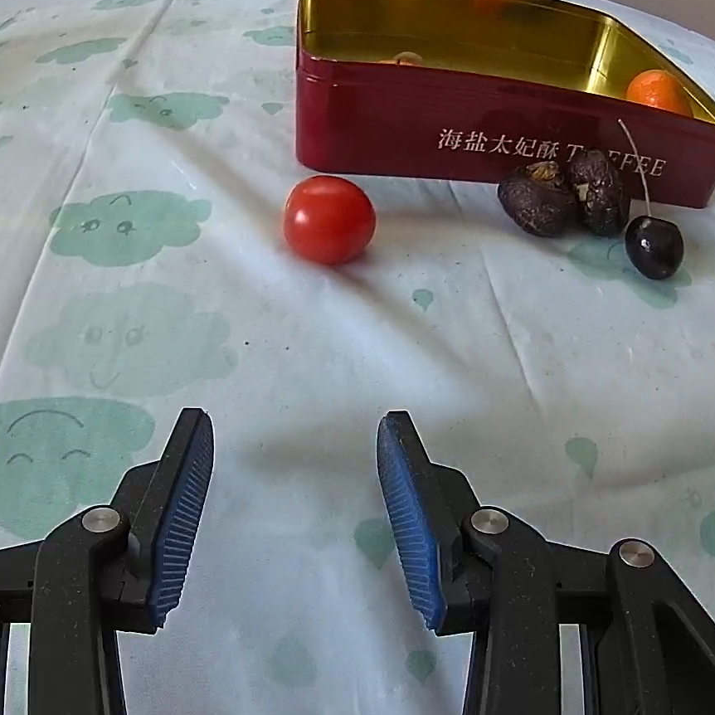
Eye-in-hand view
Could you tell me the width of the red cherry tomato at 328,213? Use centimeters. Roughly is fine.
3 cm
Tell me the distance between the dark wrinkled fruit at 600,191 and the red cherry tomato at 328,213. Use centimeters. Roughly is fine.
11 cm
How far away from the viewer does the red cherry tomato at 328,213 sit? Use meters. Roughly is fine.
0.16 m
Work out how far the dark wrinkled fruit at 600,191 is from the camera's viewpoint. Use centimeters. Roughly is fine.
17 cm
